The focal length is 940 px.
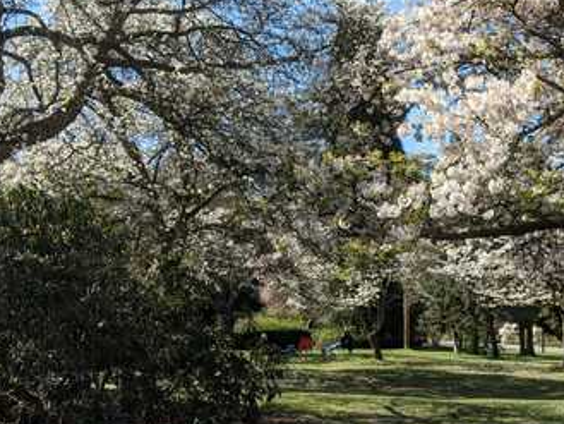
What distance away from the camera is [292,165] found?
50.3 feet

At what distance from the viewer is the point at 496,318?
149ft

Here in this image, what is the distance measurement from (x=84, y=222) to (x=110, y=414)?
8.84 feet

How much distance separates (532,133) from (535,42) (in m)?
0.95

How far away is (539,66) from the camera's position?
9603 millimetres

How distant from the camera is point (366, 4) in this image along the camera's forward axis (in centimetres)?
1722

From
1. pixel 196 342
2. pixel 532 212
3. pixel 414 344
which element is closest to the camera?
pixel 532 212

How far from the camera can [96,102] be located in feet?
54.2

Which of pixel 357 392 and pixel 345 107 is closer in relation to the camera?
pixel 345 107

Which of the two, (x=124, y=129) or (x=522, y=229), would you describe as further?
(x=124, y=129)

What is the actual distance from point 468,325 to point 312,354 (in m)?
11.5

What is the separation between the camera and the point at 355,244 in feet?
39.7

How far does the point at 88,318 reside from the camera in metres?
12.1

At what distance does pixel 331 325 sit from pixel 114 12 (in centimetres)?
3597

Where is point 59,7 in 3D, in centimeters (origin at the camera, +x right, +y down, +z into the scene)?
(-392, -362, 1723)

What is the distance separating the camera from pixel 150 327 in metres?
12.4

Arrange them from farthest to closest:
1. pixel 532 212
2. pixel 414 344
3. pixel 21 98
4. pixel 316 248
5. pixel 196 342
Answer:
1. pixel 414 344
2. pixel 21 98
3. pixel 316 248
4. pixel 196 342
5. pixel 532 212

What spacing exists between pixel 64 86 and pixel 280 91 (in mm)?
4164

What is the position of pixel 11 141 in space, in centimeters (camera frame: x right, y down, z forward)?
(-433, -113, 1573)

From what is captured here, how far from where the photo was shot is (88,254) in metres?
12.7

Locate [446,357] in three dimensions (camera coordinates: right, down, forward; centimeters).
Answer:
(681, 605, 3863)

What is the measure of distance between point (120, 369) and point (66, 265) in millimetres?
1504

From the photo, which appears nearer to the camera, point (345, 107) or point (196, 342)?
point (196, 342)
